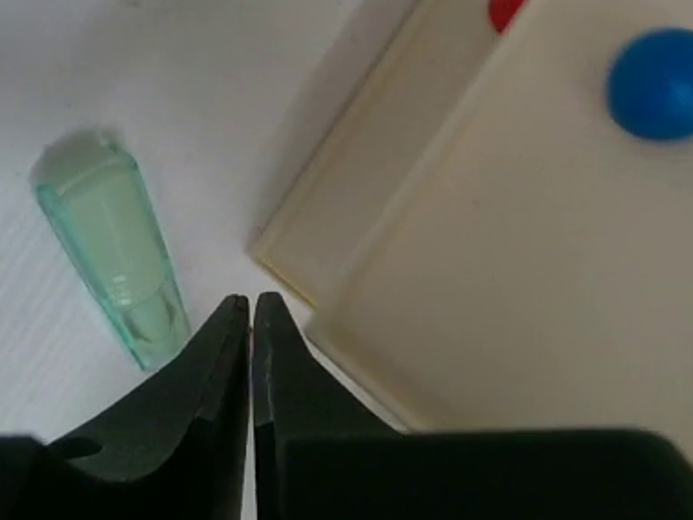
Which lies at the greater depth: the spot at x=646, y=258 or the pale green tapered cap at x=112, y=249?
pale green tapered cap at x=112, y=249
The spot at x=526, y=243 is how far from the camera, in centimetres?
13.3
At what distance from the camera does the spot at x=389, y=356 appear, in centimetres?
14.0
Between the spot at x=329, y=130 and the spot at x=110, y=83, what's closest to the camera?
spot at x=110, y=83
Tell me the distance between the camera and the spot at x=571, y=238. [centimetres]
13.0
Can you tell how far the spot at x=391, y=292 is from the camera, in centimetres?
14.4
